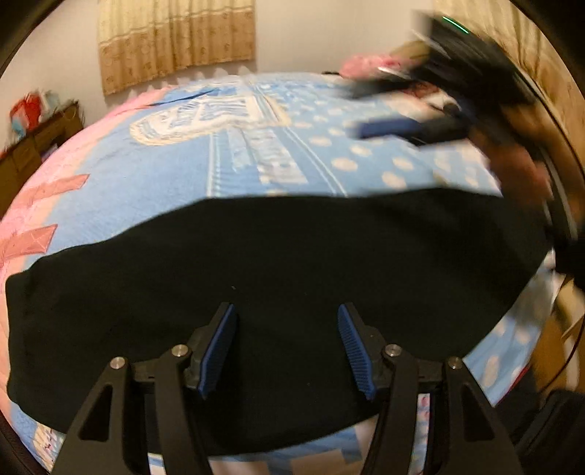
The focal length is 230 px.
### From this vantage point, how far off is point x=416, y=320?
Roughly 12.1 cm.

### Which would the camera see as farther away: point x=438, y=183 or point x=305, y=391?
Point x=438, y=183.

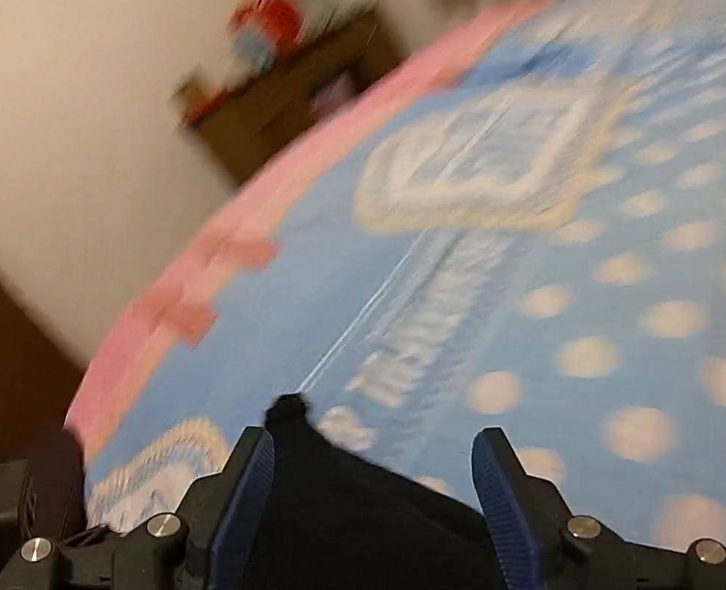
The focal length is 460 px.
### From this vantage point, how far off is point x=80, y=299?
Roughly 196.4 cm.

### Which would the camera see as farther away: point x=203, y=527 or point x=190, y=3?
Point x=190, y=3.

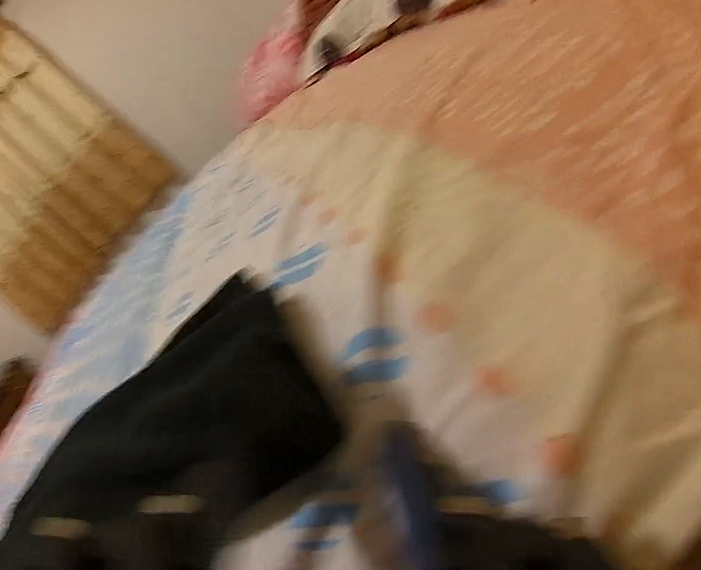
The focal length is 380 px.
### From this vantage point, how far off is point x=247, y=46?
Roughly 198.2 cm.

### Which would the camera see as farther away: point x=143, y=170 or point x=628, y=373?
Point x=143, y=170.

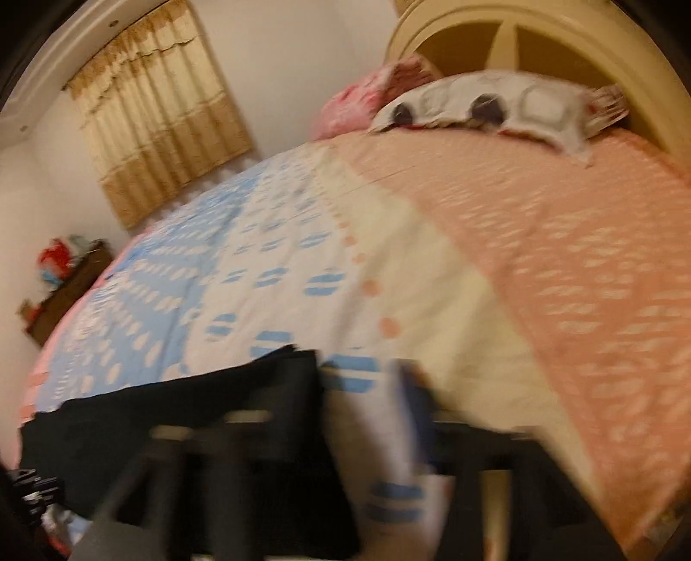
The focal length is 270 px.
### From this vantage point, how far off is point x=251, y=92?
Roughly 157.9 cm.

### Which would the camera see as farther away: point x=377, y=370 or point x=163, y=233?
Point x=163, y=233.

